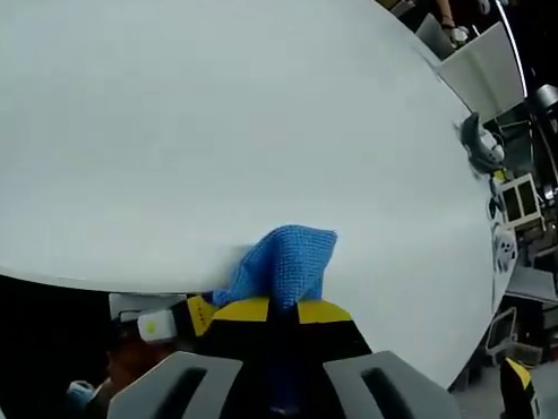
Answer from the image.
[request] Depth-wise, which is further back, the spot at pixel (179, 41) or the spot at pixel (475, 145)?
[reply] the spot at pixel (475, 145)
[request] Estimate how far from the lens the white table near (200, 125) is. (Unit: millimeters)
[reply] 146 millimeters
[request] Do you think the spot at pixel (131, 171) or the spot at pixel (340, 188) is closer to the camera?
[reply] the spot at pixel (131, 171)
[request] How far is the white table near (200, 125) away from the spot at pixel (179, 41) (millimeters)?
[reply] 95 millimeters
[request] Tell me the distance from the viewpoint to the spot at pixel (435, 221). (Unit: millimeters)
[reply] 271 millimeters
